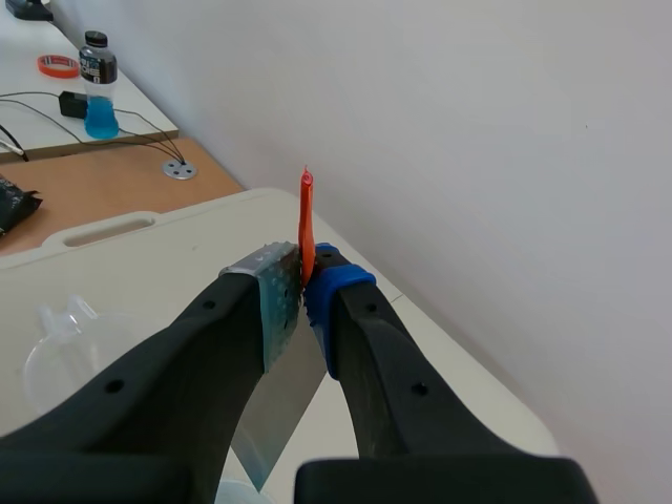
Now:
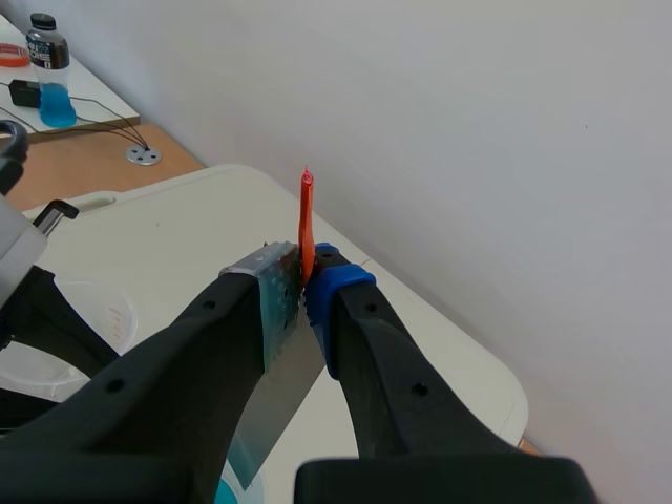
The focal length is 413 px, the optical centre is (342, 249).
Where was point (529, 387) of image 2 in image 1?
[559, 436]
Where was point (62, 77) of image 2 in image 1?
[109, 91]
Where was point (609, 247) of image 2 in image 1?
[657, 300]
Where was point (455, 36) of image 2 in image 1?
[503, 74]
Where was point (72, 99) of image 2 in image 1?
[116, 111]
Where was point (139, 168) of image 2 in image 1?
[174, 183]
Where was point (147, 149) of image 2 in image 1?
[183, 163]
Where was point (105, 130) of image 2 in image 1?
[144, 143]
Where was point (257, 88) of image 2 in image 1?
[297, 111]
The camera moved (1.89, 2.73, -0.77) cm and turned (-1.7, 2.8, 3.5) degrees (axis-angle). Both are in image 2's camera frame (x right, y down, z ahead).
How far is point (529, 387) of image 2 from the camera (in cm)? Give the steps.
Same point in image 1: (559, 436)
Lens distortion: small
Without the rotation = (559, 436) rotated by (1.7, -2.8, -3.5) degrees = (542, 405)
Parallax in y = 405 - 387 = 18 px
Pixels from centre = 405 - 249 = 156 px
Depth = (focal length * move down - pixels from centre * move ahead) / parallax = (413 * 2.73 - 156 * (-0.77)) / 18 = (1127.49 - (-120.12)) / 18 = 1247.61 / 18 = 69.3 cm
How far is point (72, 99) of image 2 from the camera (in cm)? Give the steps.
Same point in image 1: (116, 111)
Lens distortion: small
Without the rotation = (116, 111) rotated by (1.7, -2.8, -3.5) degrees = (78, 108)
Parallax in y = 108 - 99 = 9 px, too small to triangulate
Estimated depth ~ 99.1 cm
